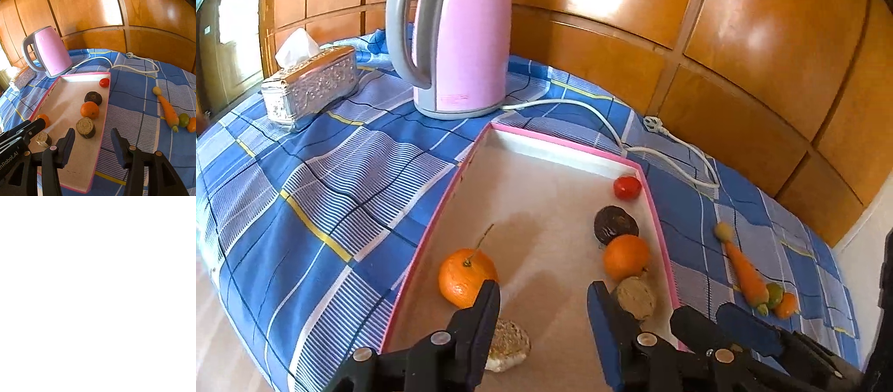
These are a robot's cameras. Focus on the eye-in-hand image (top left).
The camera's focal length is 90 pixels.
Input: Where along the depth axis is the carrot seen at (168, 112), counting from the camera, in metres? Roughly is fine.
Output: 0.16 m.
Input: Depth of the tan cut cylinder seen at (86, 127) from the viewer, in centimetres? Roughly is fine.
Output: 16 cm.
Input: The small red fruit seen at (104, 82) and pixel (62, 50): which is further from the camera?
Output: Pixel (62, 50).
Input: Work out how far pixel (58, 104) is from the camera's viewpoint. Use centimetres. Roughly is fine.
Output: 25 cm.
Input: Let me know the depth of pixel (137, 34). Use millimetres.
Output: 318 mm.
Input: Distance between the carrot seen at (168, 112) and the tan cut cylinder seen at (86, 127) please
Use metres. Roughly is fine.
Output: 0.18 m.
